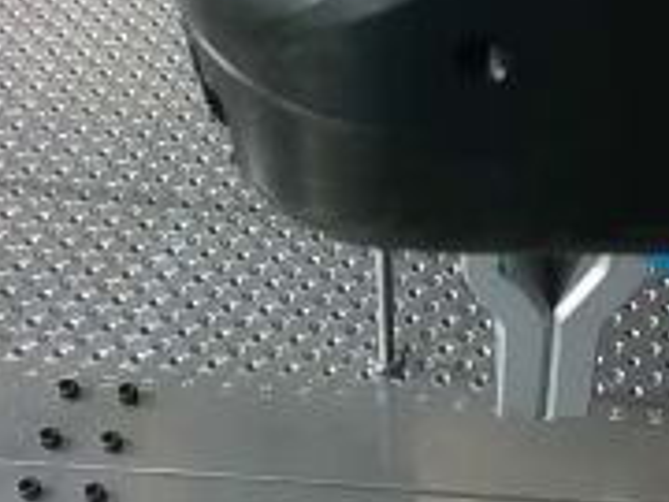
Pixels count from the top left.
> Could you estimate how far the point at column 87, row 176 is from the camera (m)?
Depth: 0.709 m.
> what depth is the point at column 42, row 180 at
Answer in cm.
70.8 cm.
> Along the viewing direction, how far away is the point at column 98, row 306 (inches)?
I'd say 24.9 in.
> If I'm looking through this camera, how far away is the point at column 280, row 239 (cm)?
It's 66.2 cm away.
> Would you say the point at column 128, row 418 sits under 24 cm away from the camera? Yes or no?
No.
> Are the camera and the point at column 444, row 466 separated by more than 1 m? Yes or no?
No.
